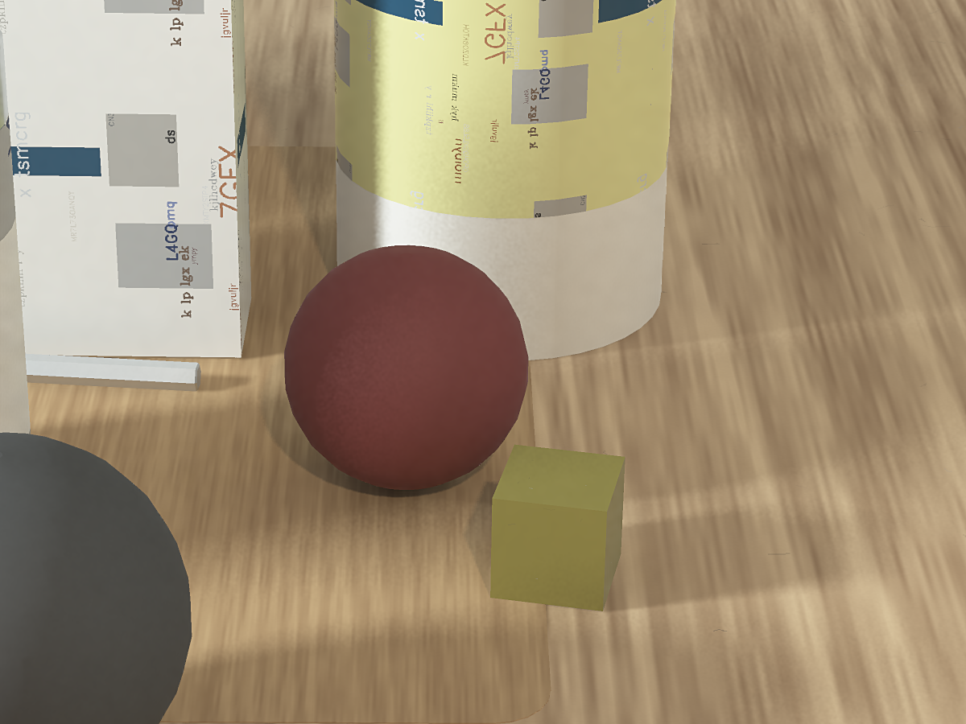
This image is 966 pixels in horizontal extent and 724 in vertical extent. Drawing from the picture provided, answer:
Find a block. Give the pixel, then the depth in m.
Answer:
[557, 527], 0.577 m

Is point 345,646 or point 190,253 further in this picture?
point 190,253

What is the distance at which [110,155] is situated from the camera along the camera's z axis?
665 mm

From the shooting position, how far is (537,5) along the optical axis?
0.65 metres

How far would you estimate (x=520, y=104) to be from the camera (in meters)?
0.66

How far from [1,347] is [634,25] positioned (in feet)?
0.60

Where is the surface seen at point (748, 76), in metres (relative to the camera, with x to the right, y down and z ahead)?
(0.087, -0.093, 0.881)

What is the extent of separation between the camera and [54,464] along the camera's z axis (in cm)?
49.7

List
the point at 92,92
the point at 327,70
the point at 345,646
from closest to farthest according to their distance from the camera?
the point at 345,646 < the point at 92,92 < the point at 327,70

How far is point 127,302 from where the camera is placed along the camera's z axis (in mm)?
683

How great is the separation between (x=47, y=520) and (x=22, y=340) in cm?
11.8

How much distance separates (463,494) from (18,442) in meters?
0.15

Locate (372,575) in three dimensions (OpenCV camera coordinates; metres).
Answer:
(-0.025, 0.047, 0.596)

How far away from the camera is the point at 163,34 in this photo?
0.65m

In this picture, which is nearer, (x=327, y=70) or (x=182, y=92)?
(x=182, y=92)

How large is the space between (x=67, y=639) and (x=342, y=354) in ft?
0.45

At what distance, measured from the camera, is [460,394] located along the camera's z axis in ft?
1.97

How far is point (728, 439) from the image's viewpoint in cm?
65.6
